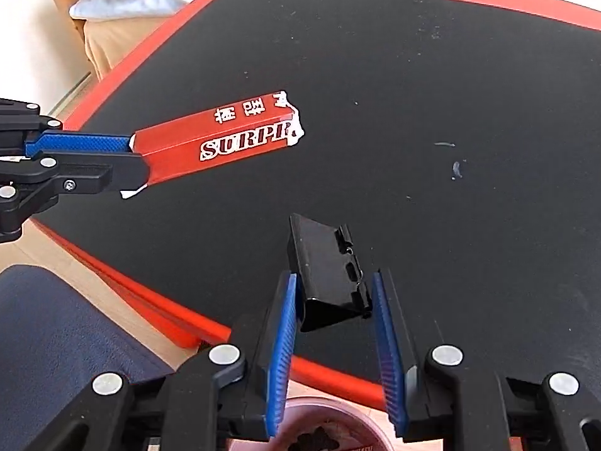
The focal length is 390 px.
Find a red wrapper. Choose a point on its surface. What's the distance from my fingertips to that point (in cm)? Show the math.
Where the fingertips would meet: at (334, 294), depth ~ 12.9 cm
Red wrapper: at (263, 124), depth ~ 17.2 cm
Ahead = object depth - fingertip depth = 17.2 - 12.9 = 4.3 cm
Right of the fingertips ~ -3.2 cm
Down from the fingertips ~ -6.5 cm
Straight-line distance = sqrt(ahead**2 + right**2 + down**2) = sqrt(4.3**2 + (-3.2)**2 + (-6.5)**2) = 8.4 cm
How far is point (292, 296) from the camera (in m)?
0.11
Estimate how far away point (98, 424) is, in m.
0.05
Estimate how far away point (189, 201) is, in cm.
28.2
